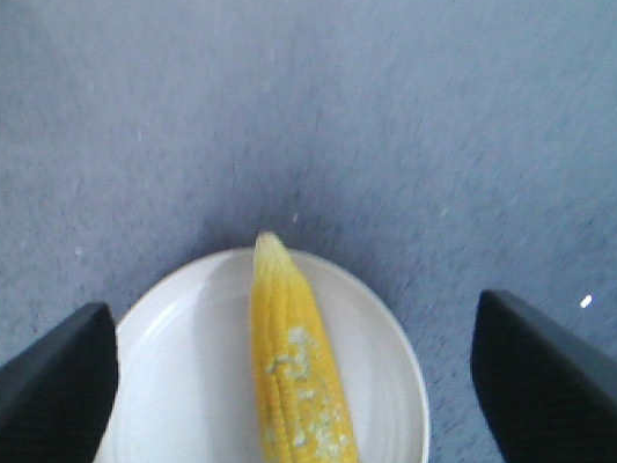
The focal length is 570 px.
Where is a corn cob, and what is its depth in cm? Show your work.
Pixel: (310, 452)
Edges: (255, 373), (333, 359)
Apparent size = √((333 − 255)² + (373 − 359)²) = 79 px
True size ≈ 4.5 cm
Distance from the camera = focal length × true size ÷ apparent size = 570 × 4.5 ÷ 79 = 32.5 cm
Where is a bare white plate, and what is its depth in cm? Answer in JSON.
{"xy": [182, 432], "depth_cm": 33.6}
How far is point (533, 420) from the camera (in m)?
0.093
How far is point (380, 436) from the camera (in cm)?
33.4
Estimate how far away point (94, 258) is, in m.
0.398
